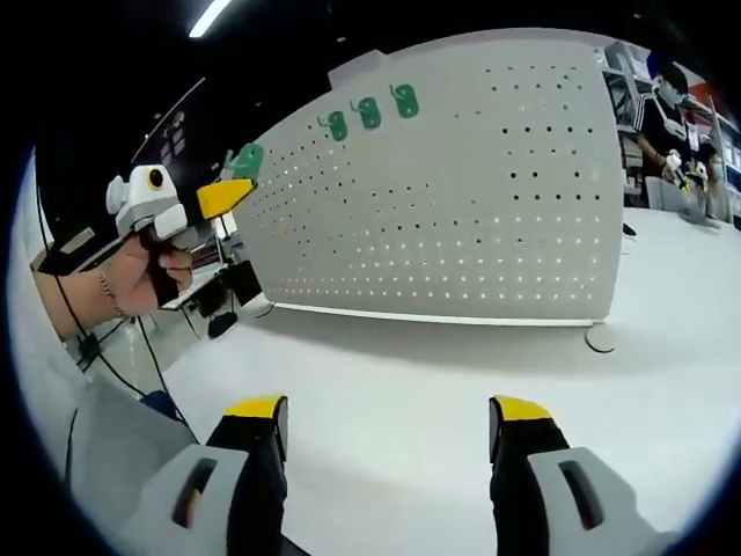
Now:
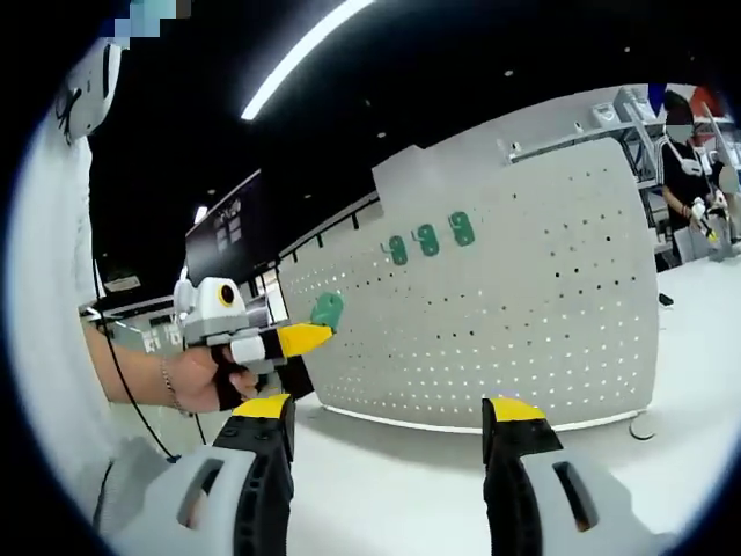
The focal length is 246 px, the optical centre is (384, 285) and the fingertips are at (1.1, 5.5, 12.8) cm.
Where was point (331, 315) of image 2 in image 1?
[251, 167]
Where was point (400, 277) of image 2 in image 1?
[339, 153]
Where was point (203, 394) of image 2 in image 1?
[139, 288]
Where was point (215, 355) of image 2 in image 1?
[144, 239]
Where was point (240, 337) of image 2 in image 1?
[164, 211]
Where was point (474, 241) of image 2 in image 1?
[418, 113]
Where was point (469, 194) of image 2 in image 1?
[417, 69]
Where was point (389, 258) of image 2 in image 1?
[328, 133]
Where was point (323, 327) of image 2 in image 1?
[244, 180]
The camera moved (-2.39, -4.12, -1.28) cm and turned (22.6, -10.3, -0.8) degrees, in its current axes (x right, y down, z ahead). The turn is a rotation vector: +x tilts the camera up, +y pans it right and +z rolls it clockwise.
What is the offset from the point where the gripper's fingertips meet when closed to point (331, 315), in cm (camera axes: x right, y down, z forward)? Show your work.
In image 1: (251, 167)
Lens distortion: too large to triangulate
Depth by eye ≈ 21.9 cm
Right of the camera ≈ -4.8 cm
Down from the camera ≈ 2.8 cm
From the fingertips = (right, down, depth) - fingertips = (-4.8, 2.8, 21.9) - (1.1, 5.5, 12.8) = (-5.9, -2.7, 9.1) cm
Would closing now pinch that exact spot? no
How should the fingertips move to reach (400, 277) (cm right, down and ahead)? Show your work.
In image 1: (339, 153)
Lens distortion: too large to triangulate
Depth by eye ≈ 37.0 cm
Right of the camera = (x - centre x) * depth / focal length = (400 - 384) * 37.0 / 246 = 2.4 cm
Down from the camera = (y - centre y) * depth / focal length = (277 - 285) * 37.0 / 246 = -1.2 cm
From the fingertips = (right, down, depth) - fingertips = (2.4, -1.2, 37.0) - (1.1, 5.5, 12.8) = (1.3, -6.7, 24.2) cm
Would closing now pinch that exact spot? no
